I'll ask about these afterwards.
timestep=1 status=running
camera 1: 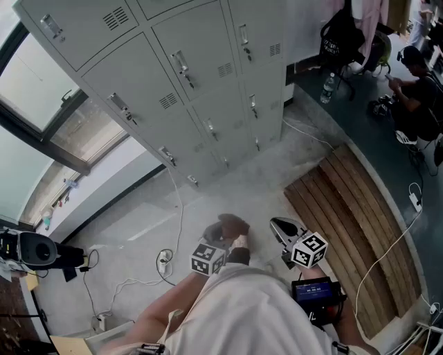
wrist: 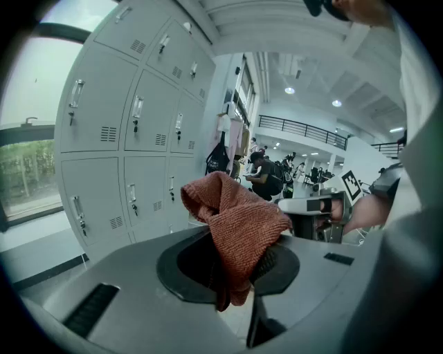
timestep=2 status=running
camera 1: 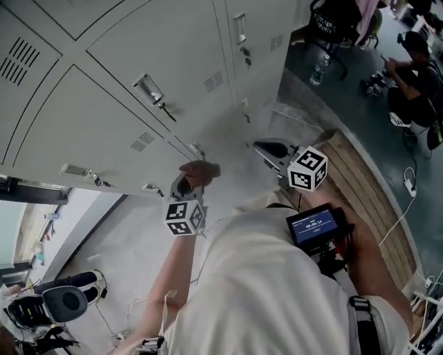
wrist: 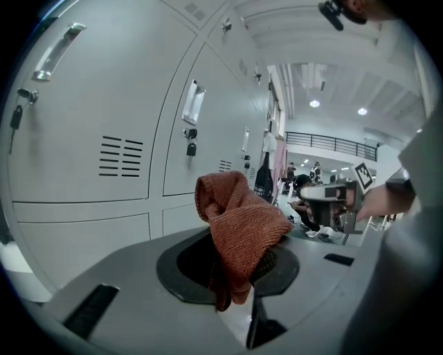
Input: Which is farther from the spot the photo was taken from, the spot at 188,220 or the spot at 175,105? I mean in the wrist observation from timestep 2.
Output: Farther: the spot at 188,220
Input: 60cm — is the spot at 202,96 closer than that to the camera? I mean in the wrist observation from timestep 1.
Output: no
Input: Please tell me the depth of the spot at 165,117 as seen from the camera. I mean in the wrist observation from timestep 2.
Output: Looks like 17.0cm.
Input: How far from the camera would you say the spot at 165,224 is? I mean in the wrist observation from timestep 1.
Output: It's about 74.3cm away.
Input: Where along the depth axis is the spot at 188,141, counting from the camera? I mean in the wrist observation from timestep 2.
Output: 22.4cm.
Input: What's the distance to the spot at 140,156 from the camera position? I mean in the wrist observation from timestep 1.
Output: Around 46.6cm.
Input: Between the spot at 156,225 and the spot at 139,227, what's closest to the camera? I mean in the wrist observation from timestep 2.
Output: That would be the spot at 139,227.
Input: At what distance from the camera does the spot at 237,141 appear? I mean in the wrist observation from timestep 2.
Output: Roughly 39.2cm from the viewpoint.
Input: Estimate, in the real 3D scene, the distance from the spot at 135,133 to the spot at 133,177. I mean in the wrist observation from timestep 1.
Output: They're about 22.9cm apart.
